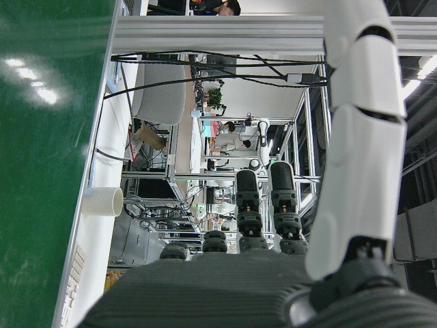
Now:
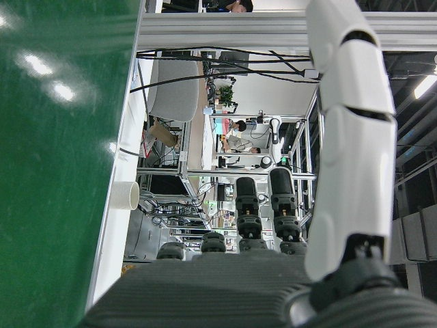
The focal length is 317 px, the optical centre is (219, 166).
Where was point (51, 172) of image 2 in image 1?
[5, 188]
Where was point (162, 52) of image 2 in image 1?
[145, 55]
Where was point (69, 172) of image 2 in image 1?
[29, 186]
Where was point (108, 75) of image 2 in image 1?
[76, 81]
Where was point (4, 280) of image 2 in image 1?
out of view
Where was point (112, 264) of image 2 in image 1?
[95, 270]
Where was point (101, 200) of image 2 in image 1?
[69, 213]
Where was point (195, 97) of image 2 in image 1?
[182, 100]
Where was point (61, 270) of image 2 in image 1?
[20, 293]
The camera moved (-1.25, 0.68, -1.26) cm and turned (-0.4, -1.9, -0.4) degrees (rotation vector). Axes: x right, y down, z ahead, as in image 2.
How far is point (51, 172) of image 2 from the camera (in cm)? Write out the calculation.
Same point in image 1: (5, 188)
Lens distortion: small
Corrected for the turn = (5, 188) rotated by (0.4, 1.9, 0.4) degrees = (20, 184)
Shift in x = 20 − 51 = -31 px
Pixels from centre = 20 − 219 = -199 px
Depth = (focal length × move right − pixels from centre × move ahead) / shift = (317 × (-1.25) − (-199) × (-1.26)) / (-31) = (-396.25 − 250.74) / (-31) = -646.99 / (-31) = 20.9 cm
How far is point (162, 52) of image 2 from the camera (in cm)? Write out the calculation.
Same point in image 1: (145, 55)
Lens distortion: small
Corrected for the turn = (145, 55) rotated by (0.4, 1.9, 0.4) degrees = (157, 53)
Shift in x = 157 − 162 = -5 px, too small to triangulate
Estimated depth ≈ 56.6 cm
